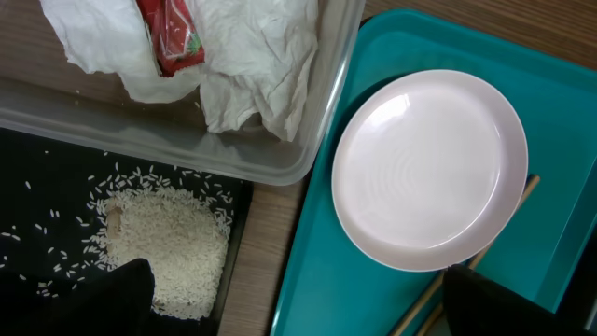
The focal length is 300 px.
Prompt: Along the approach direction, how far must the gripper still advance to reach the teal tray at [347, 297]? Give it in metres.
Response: 0.152

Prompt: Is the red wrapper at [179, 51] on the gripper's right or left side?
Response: left

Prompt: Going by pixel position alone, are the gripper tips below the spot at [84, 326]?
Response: no

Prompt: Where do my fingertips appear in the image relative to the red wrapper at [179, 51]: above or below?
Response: below

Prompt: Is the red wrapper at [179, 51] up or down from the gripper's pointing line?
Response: up

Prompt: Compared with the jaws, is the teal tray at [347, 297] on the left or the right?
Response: right

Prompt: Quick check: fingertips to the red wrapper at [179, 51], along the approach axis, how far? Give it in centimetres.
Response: 16.3

